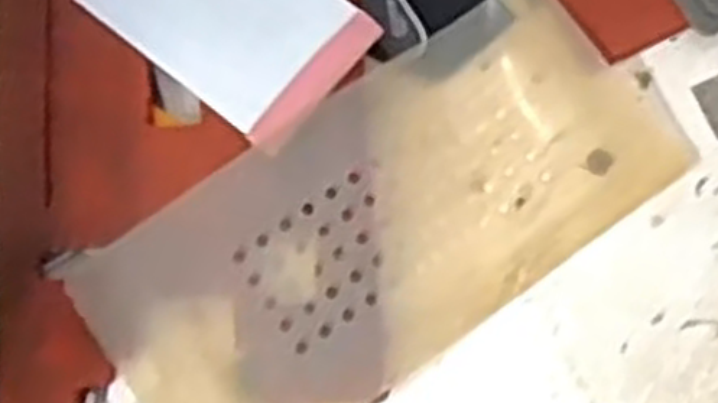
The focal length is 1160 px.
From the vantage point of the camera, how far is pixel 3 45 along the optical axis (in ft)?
1.18

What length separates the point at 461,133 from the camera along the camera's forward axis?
34.5 cm

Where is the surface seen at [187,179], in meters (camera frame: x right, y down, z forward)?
(-0.049, -0.006, 0.338)

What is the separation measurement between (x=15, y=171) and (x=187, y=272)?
2.40 inches

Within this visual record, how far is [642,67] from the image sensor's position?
0.34 meters

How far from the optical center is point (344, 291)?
0.33 metres

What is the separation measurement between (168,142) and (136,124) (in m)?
0.01

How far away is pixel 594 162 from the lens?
33.9cm

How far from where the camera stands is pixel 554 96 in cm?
34.4

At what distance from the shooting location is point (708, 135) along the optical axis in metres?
0.34

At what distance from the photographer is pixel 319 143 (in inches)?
13.23

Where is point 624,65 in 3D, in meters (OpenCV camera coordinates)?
(0.080, -0.041, 0.344)

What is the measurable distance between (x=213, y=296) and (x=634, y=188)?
0.13 meters

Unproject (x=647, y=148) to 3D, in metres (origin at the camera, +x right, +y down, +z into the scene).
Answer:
(0.086, -0.016, 0.337)

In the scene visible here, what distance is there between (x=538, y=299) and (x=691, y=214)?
0.170ft

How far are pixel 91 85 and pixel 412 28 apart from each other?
0.314 ft

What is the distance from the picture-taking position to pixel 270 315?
329 millimetres
